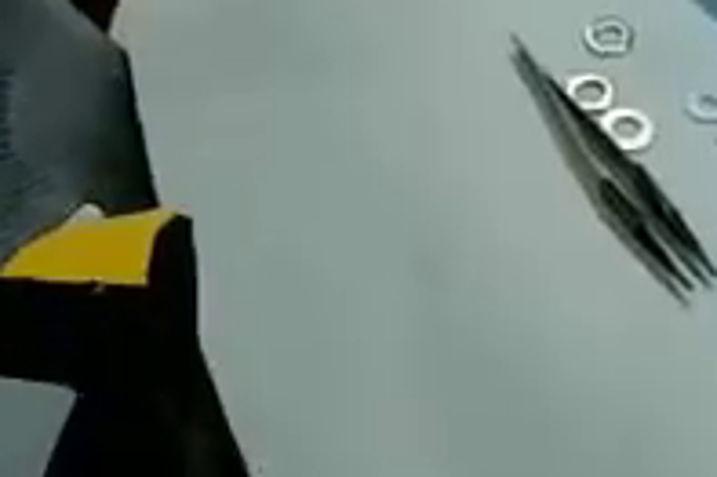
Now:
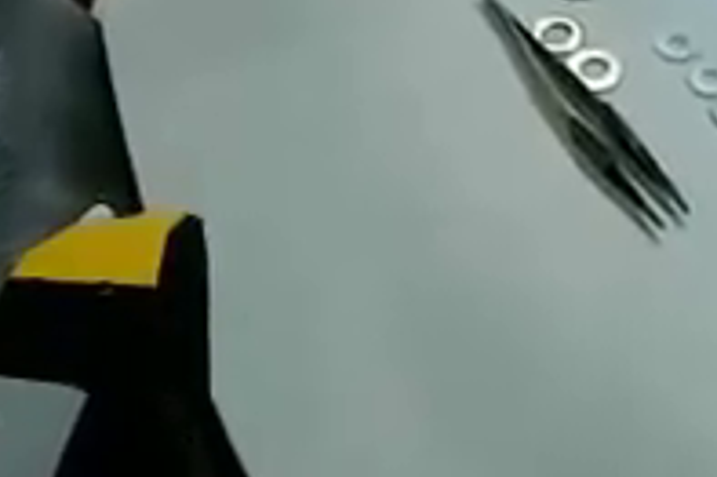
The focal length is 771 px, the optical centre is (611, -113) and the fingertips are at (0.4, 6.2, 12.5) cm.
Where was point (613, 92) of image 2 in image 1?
[645, 153]
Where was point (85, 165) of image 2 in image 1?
[105, 189]
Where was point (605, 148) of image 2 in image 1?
[636, 210]
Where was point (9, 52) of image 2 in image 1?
[28, 74]
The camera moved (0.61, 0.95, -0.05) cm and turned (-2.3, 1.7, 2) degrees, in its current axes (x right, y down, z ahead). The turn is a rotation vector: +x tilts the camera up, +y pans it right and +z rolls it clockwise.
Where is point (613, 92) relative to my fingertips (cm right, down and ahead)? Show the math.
Same point in image 1: (645, 153)
Lens distortion: too large to triangulate
Depth by eye ≈ 25.8 cm
Right of the camera ≈ 0.1 cm
Down from the camera ≈ 7.1 cm
Offset = (right, down, depth) − fingertips = (0.1, 7.1, 25.8) − (0.4, 6.2, 12.5) = (-0.3, 0.9, 13.3) cm
Would the fingertips close on that exact spot? no
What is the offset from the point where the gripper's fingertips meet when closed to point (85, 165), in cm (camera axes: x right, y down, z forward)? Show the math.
Same point in image 1: (105, 189)
Lens distortion: too large to triangulate
Depth by eye ≈ 23.5 cm
Right of the camera ≈ -20.5 cm
Down from the camera ≈ 10.9 cm
Offset = (right, down, depth) − fingertips = (-20.5, 10.9, 23.5) − (0.4, 6.2, 12.5) = (-20.9, 4.7, 11.0) cm
Would the fingertips close on that exact spot? no
